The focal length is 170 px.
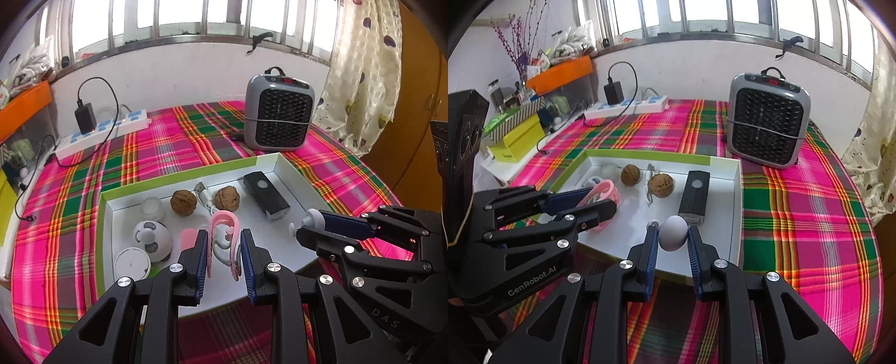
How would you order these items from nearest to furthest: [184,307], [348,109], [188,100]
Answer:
[184,307], [188,100], [348,109]

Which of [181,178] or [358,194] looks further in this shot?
[358,194]

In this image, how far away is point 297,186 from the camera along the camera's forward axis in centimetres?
20.8

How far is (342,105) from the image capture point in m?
0.538

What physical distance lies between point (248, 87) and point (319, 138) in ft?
0.789

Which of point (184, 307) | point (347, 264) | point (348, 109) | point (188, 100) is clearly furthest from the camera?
point (348, 109)

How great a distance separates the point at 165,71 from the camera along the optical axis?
39.1 centimetres

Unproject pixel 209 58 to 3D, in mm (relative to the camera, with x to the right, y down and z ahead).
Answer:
(-42, -390, 401)

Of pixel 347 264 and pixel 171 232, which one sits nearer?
pixel 347 264

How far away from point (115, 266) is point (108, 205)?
0.091 metres

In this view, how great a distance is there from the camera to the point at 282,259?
160 millimetres

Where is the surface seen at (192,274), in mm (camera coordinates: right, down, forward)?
(-15, 39, 73)

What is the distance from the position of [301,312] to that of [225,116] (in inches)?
16.43

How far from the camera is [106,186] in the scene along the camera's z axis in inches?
8.44

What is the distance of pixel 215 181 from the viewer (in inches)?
8.65

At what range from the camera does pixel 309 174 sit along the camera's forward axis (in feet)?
0.844

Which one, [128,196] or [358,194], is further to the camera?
[358,194]

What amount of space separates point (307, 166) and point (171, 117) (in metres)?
0.330

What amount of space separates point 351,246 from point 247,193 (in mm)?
149

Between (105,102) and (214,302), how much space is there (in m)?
0.563

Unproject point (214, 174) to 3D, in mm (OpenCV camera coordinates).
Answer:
(-11, -20, 212)

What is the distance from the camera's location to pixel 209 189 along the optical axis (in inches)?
8.62

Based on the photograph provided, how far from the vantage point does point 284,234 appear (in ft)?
0.591
